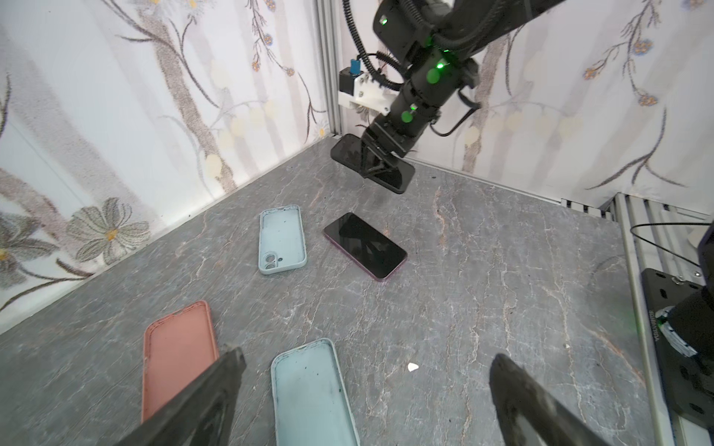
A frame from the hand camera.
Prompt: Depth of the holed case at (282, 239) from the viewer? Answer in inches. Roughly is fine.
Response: I'd say 17 in.

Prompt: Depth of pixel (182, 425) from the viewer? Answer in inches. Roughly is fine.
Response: I'd say 3 in.

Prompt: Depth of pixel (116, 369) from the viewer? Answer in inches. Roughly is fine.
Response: I'd say 12 in.

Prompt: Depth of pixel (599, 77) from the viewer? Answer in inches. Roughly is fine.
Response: I'd say 18 in.

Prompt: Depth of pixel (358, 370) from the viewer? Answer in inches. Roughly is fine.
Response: I'd say 11 in.

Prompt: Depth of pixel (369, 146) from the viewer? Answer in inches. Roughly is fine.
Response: I'd say 14 in.

